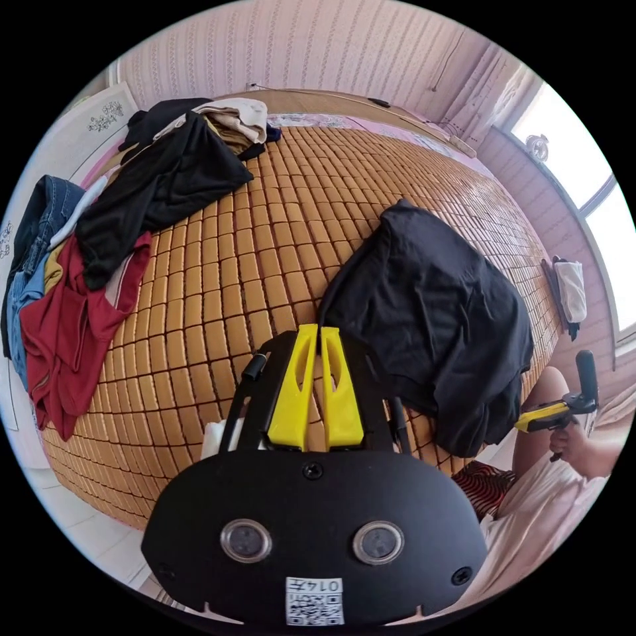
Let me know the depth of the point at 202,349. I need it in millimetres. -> ~167 mm
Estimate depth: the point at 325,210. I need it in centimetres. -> ~24.0 cm
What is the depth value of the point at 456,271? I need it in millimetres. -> ~235 mm
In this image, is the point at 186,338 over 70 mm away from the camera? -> Yes
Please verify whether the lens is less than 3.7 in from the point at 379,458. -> Yes
